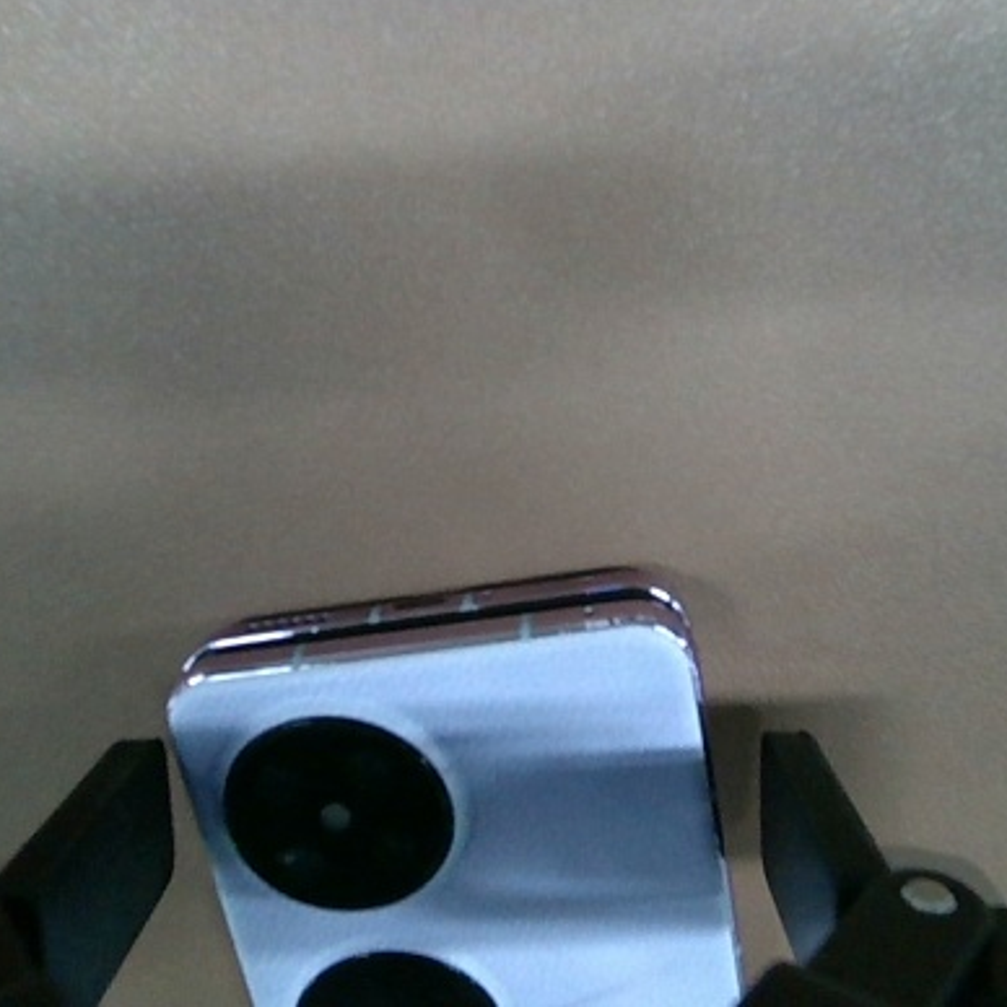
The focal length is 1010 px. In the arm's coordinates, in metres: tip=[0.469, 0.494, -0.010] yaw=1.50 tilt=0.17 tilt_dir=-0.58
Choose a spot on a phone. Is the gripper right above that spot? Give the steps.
Phone: pixel (455, 800)
Going straight down, the gripper lands at: (467, 753)
Error right in the picture ≈ 0.002 m
Error up in the picture ≈ 0.010 m (as if seen from straight overhead; perspective puts the point's pixel below the landing spot)
Picture right, in the arm's axes = (cos(yaw), sin(yaw)) = (cos(1.50), sin(1.50)) = (0.071, 0.997)
Picture up, in the arm's axes = (-sin(yaw), cos(yaw)) = (-0.997, 0.071)
Move = error right × picture right + error up × picture up = 0.002 × (0.071, 0.997) + 0.010 × (-0.997, 0.071) = (-0.010, 0.003) m
New position = tip + move = (0.469, 0.494) + (-0.010, 0.003) = (0.459, 0.497) m
Length of the move = √((-0.010)² + 0.003²) = 0.010 m
Lined up (within 0.02 m)? 0.010 < 0.02, so yes
